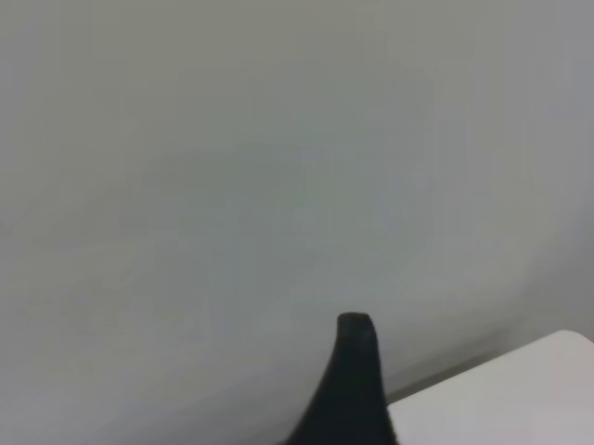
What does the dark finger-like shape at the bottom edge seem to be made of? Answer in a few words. can't tell for sure; perhaps plastic or rubber
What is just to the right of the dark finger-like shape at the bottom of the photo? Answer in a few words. a white surface with a rounded corner
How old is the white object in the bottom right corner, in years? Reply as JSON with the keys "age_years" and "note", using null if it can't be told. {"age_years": null, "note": "The photo can't show how old the object is."}
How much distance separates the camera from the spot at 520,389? Approximately 28.6 inches
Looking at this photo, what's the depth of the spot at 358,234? Approximately 20.3 inches
